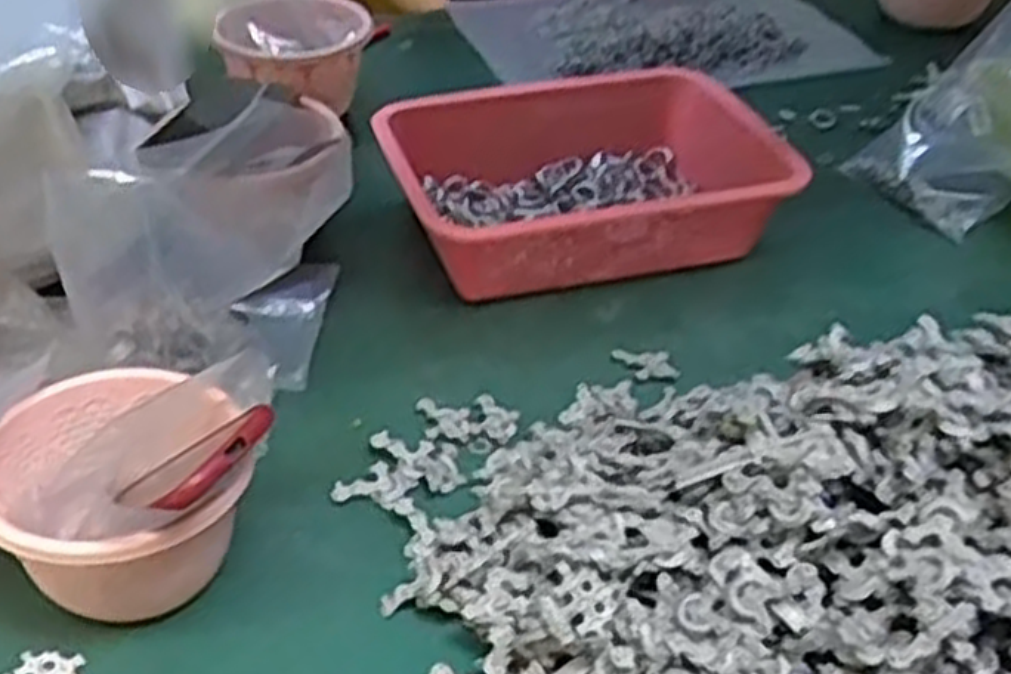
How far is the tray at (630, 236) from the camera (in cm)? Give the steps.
Opposite edges: (414, 215), (800, 154)
Physical size ≈ 32.3 cm
Size in pixels = sqrt((800 - 414)^2 + (215 - 154)^2) = 391 px
Focal length ≈ 1140 px
Distance from the camera = focal length * physical size / size in pixels = 1140 * 32.3 / 391 = 94.2 cm
